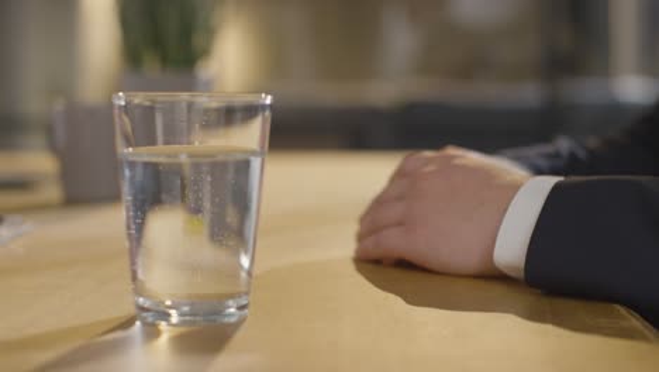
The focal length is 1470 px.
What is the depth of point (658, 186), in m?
0.916
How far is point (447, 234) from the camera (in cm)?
96.5
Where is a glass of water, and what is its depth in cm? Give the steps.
Location: (192, 200)
Endpoints: (192, 93), (192, 324)
Apparent size = 324 - 93 = 231 px
Physical size ≈ 12.8 cm
Depth = focal length · physical size / apparent size = 1470 · 12.8 / 231 = 81.5 cm
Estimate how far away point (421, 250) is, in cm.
97.2
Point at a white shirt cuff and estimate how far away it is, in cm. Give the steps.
Location: (521, 224)
Endpoints: (503, 271), (540, 176)
Apparent size = √((540 - 503)² + (271 - 176)²) = 102 px
Physical size ≈ 6.5 cm
Depth = focal length · physical size / apparent size = 1470 · 6.5 / 102 = 93.7 cm
